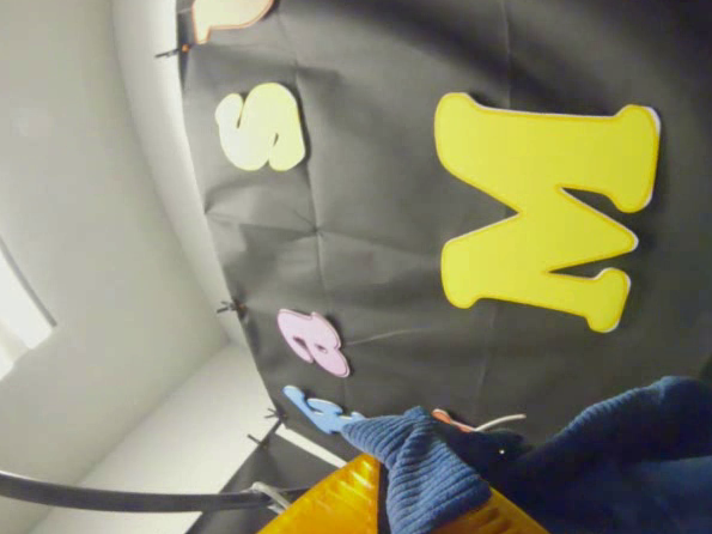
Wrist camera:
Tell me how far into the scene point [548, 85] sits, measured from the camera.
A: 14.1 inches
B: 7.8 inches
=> A
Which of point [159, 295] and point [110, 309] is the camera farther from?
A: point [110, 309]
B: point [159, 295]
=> B
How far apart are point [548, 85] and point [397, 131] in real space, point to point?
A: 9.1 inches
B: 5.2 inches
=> A
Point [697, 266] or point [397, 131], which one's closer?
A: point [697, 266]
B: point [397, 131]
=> A
